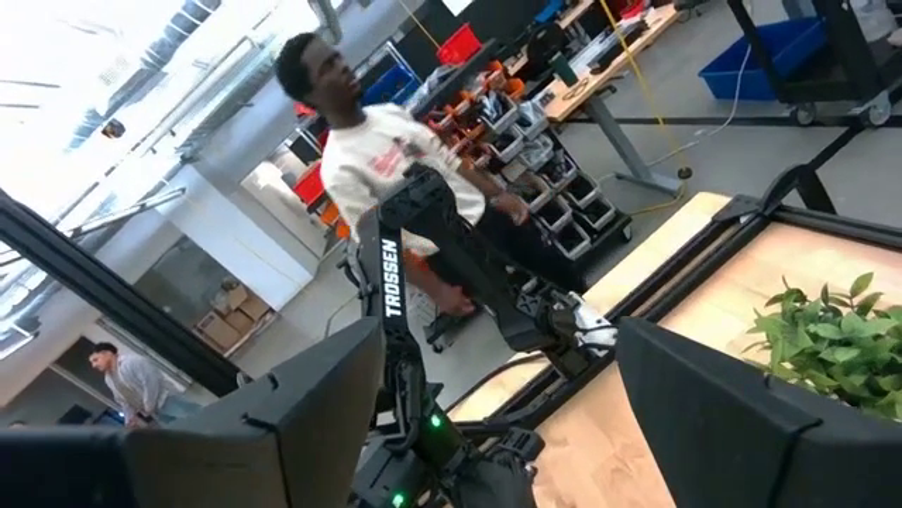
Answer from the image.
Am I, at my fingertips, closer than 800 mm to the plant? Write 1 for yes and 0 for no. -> 1
